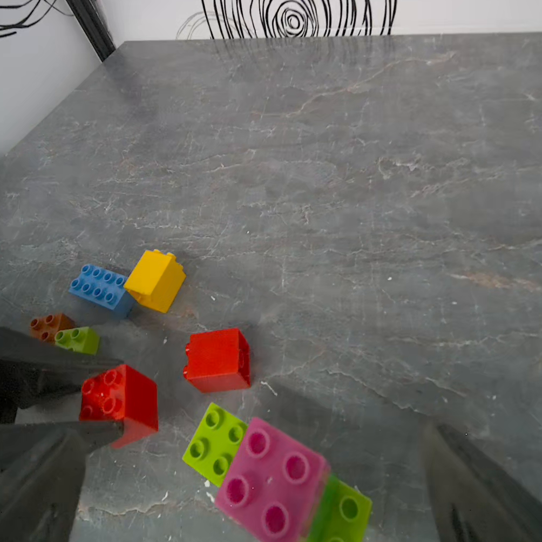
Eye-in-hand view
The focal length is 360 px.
1. How much farther forward along the tool axis is the yellow brick at pixel <152, 285> than the fingertips, in centimeters? Answer in a sentence.
The yellow brick at pixel <152, 285> is 19.9 cm ahead.
2. what sideways move puts the gripper in line with the yellow brick at pixel <152, 285>, in centimeters? Tell me briefly.
From here, 8.8 cm to the left.
3. As viewed from the wrist camera, by how much is the long lime green brick at pixel <214, 447> above or below the gripper's line, in centimeters? Tell me briefly.
Roughly 9.6 cm down.
4. What do the fingertips have to move, sideways, up/down and forward/back, to reach the pink brick at pixel <271, 489>, in centimeters? Answer in a sentence.
Go 0.6 cm to the right, 4.6 cm down and 1.6 cm forward.
5. Give the horizontal offset in the image from the fingertips to the small lime green brick at pixel <80, 339>. Measure in centimeters. Answer in a sentence.
That's 15.0 cm to the left.
6. What about the blue brick at pixel <98, 287>, within 11 cm of the jaw tips?
no
7. Am I to the right of the long lime green brick at pixel <214, 447>, meaning I should slide left?
yes
